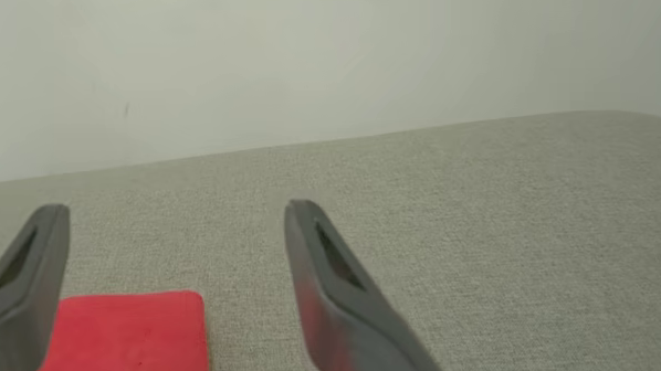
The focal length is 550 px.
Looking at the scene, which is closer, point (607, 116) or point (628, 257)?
point (628, 257)

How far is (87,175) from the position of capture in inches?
17.76

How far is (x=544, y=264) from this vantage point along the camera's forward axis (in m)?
0.313

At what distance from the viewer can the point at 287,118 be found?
648mm

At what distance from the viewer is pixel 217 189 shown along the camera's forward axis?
0.403m

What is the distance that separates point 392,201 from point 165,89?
355mm

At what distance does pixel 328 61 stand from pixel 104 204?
1.081ft

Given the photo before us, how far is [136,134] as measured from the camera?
0.632 meters

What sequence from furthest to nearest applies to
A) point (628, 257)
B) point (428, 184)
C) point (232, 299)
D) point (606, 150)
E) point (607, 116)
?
1. point (607, 116)
2. point (606, 150)
3. point (428, 184)
4. point (628, 257)
5. point (232, 299)

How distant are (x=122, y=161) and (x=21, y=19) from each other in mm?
202

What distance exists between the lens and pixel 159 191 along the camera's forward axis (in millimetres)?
406

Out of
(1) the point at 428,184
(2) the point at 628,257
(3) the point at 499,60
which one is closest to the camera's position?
(2) the point at 628,257

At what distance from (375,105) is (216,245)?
37.2 centimetres

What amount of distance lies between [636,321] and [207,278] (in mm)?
205

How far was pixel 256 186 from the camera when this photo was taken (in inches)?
15.88

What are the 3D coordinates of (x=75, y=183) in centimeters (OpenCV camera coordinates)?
(-21.6, -0.3, 43.2)

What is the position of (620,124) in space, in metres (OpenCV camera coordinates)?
(0.230, -0.049, 0.505)

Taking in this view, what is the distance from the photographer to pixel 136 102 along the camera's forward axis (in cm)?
61.6

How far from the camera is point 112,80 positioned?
602 millimetres

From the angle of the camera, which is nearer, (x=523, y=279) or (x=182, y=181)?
(x=523, y=279)

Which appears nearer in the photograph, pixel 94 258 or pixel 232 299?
pixel 232 299

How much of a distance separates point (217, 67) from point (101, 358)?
1.435 ft

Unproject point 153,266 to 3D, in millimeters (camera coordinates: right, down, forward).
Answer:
(-105, 49, 311)
